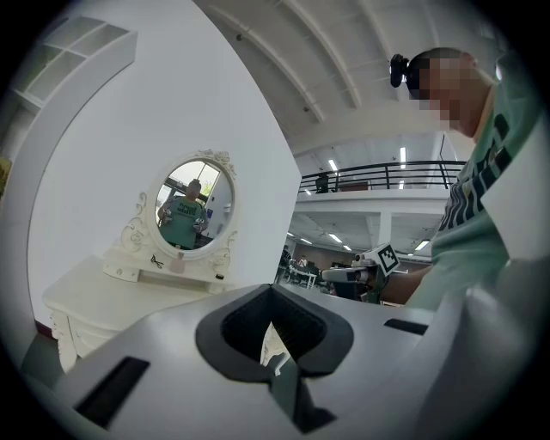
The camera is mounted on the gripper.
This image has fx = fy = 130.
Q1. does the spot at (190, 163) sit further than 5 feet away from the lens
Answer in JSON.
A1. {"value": false}

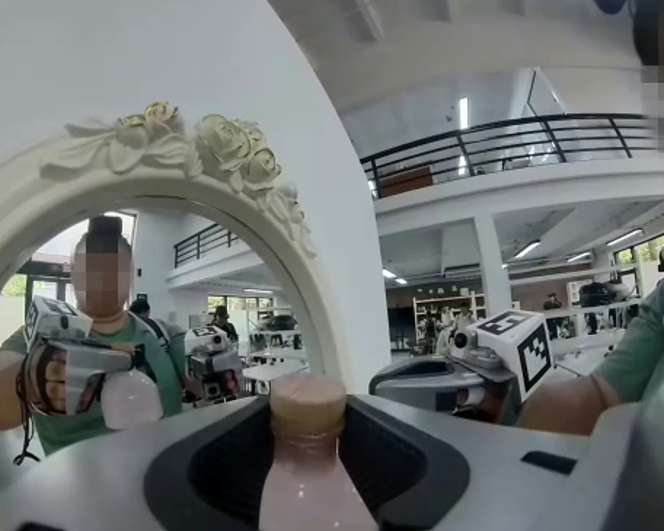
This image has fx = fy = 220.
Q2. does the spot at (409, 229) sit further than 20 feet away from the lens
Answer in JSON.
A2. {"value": false}

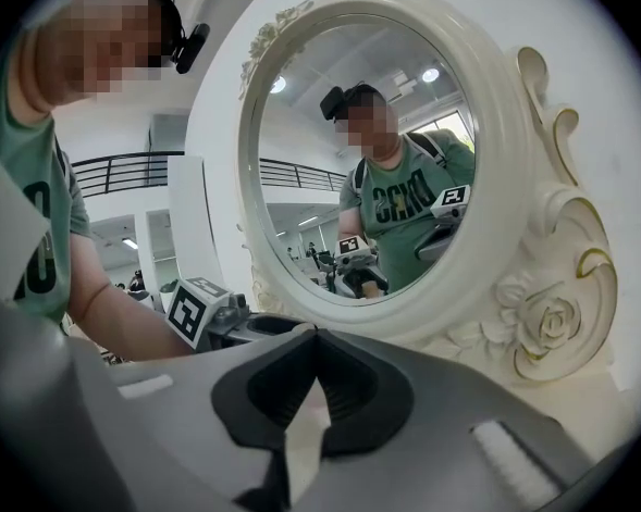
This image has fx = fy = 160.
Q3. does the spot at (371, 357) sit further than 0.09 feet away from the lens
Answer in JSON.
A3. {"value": true}

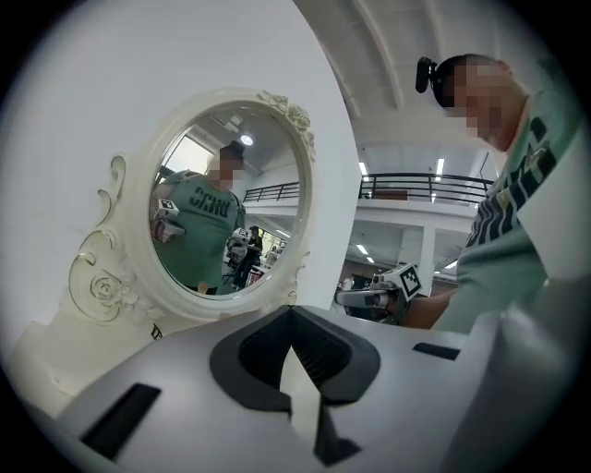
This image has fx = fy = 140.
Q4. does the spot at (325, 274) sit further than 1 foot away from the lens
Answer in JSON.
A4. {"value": true}

